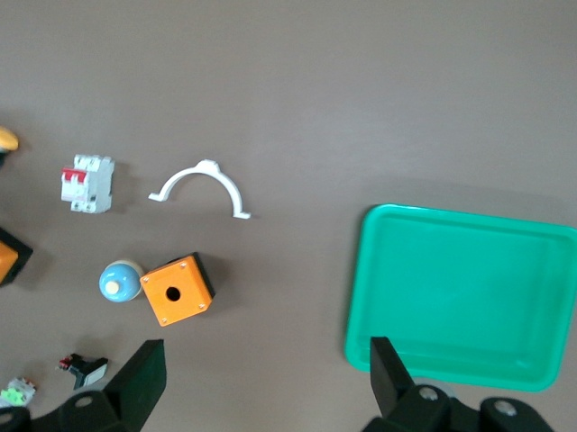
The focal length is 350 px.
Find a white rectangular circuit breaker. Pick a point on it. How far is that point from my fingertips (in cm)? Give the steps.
Where the fingertips would meet: pixel (267, 344), depth ≈ 16.4 cm
White rectangular circuit breaker: pixel (87, 182), depth ≈ 46.9 cm
Ahead = object depth − fingertip depth = 46.9 − 16.4 = 30.5 cm
Right of the fingertips ≈ -26.5 cm
Down from the fingertips ≈ -10.8 cm
Straight-line distance = √(ahead² + right² + down²) = √(30.5² + (-26.5)² + (-10.8)²) = 41.8 cm
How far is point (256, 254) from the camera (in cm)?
54.4
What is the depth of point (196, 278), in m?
0.496
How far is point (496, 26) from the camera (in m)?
0.498
